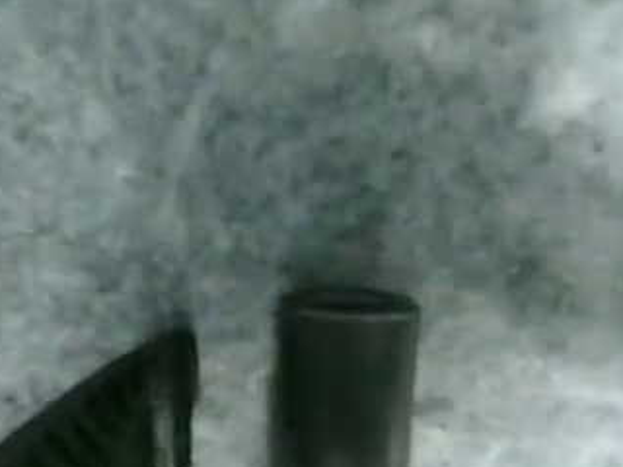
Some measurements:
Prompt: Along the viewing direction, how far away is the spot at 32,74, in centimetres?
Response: Somewhere near 11.4cm.

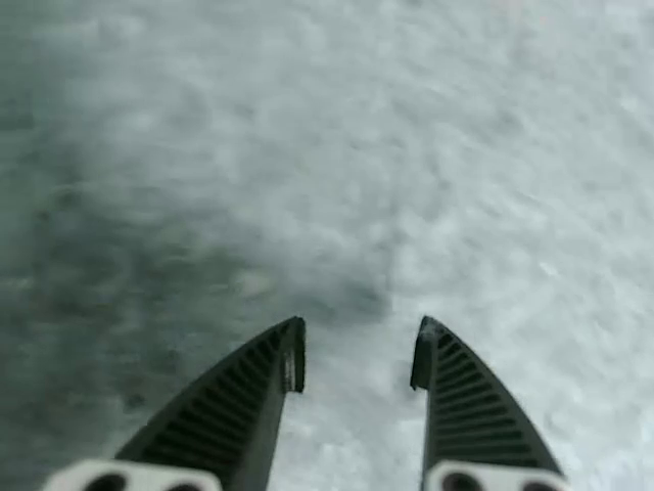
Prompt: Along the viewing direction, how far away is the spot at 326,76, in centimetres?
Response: Somewhere near 14.0cm.

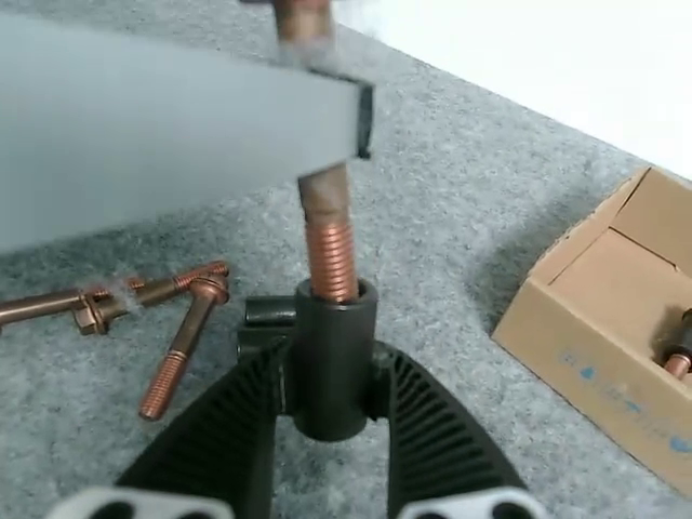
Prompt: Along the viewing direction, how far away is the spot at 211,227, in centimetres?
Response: Somewhere near 28.6cm.

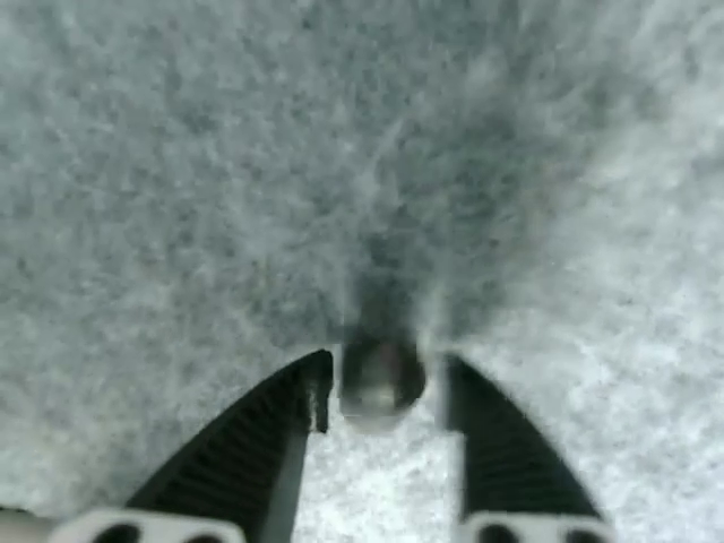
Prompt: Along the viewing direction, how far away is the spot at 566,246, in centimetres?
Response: Somewhere near 12.7cm.

